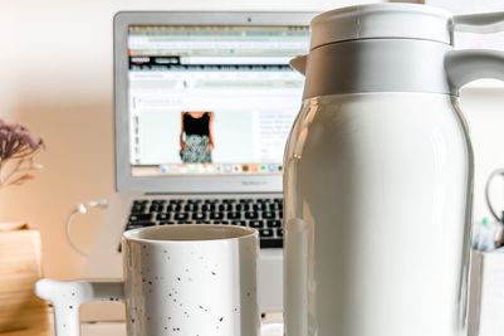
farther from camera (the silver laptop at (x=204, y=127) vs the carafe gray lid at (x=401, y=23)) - the silver laptop
